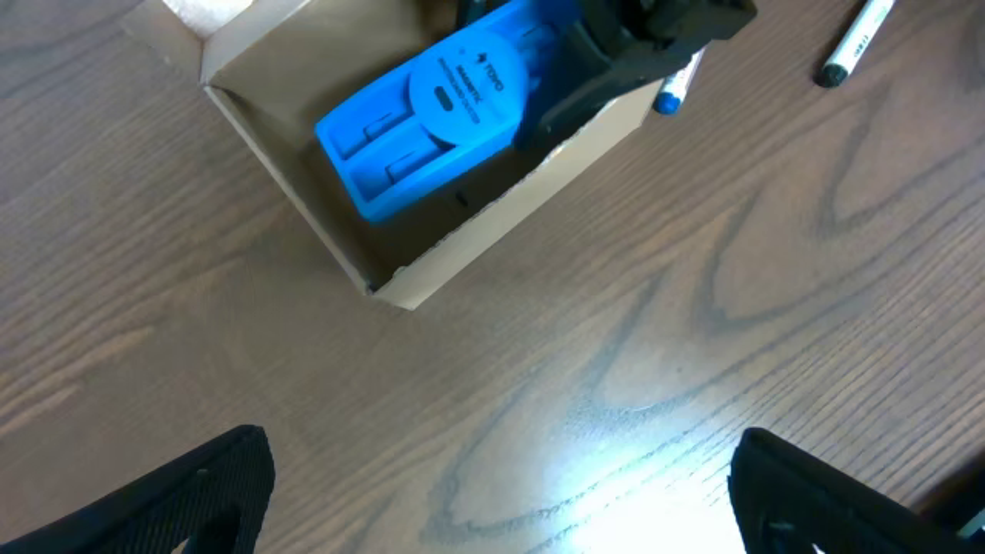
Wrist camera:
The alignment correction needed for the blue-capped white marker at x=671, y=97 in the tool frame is 0.111 m right and 0.036 m up.
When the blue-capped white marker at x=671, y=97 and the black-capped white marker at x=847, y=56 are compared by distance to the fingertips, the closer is the blue-capped white marker.
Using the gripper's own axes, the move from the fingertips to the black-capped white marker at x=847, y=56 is 0.221 m right, 0.061 m up and 0.271 m forward.
